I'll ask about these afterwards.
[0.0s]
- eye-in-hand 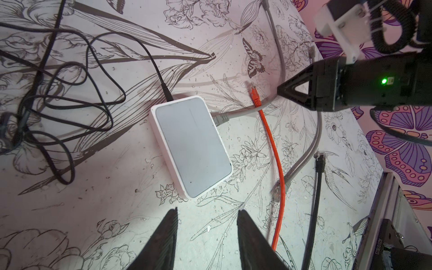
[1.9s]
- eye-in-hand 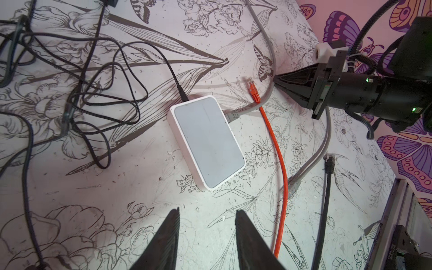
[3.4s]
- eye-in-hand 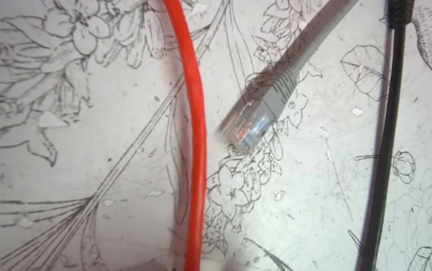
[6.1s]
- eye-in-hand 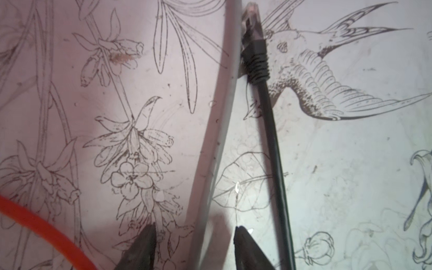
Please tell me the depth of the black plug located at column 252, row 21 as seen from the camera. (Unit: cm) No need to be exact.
11

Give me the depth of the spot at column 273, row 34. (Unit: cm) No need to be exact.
12

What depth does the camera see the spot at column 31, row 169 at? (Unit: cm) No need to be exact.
8

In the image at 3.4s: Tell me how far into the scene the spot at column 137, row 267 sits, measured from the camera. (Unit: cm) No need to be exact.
10

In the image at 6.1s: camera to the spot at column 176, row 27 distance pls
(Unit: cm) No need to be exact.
11

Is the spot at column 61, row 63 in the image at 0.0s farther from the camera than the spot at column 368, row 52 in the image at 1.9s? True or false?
False

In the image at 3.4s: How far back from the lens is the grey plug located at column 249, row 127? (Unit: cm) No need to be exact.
11

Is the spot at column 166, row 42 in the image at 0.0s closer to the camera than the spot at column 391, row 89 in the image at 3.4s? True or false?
False

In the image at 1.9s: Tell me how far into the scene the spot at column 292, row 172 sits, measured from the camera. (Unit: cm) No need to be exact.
27

